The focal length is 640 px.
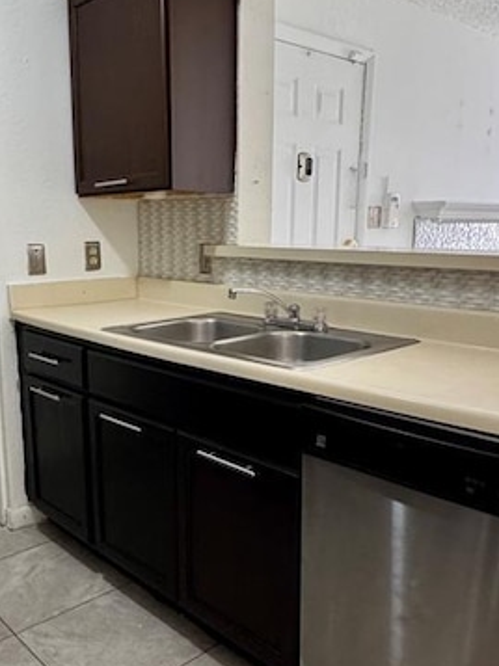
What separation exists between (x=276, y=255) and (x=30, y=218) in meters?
0.98

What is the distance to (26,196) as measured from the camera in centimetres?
244

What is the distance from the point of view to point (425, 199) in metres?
3.90

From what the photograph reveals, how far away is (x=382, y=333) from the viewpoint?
2.00 meters

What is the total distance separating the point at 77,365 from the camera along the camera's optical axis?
2139 mm

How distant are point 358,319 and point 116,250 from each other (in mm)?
1216

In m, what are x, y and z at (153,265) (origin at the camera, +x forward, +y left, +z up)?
(2.81, 0.44, 0.30)

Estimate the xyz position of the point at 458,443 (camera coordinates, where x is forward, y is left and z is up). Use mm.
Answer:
(1191, -369, -202)

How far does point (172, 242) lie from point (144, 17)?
0.88m

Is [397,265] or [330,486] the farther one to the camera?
[397,265]

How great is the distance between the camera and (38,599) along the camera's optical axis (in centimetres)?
204

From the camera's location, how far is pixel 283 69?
2.99 meters

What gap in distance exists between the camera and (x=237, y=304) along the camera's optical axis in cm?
243

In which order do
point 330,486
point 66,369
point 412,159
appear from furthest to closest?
1. point 412,159
2. point 66,369
3. point 330,486

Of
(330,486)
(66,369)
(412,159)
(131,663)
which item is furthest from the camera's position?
(412,159)

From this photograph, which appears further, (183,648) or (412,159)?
(412,159)

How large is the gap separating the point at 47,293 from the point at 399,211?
6.96ft

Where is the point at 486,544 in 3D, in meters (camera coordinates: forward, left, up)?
(1.18, -0.41, -0.38)

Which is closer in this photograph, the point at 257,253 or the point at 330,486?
the point at 330,486

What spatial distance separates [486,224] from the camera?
14.8 ft

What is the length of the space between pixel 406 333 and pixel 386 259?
9.4 inches

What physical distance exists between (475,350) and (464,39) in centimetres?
312

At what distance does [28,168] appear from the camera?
2428 mm
